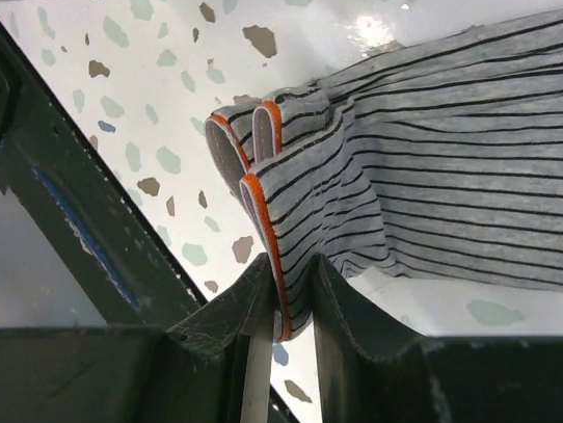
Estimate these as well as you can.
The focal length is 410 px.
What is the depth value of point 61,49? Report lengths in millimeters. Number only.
253
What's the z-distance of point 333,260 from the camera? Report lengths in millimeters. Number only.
157
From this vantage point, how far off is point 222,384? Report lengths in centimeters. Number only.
5.1
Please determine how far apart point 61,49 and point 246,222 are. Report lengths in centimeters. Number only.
16.1
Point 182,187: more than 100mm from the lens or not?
Yes
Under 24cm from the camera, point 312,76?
Yes
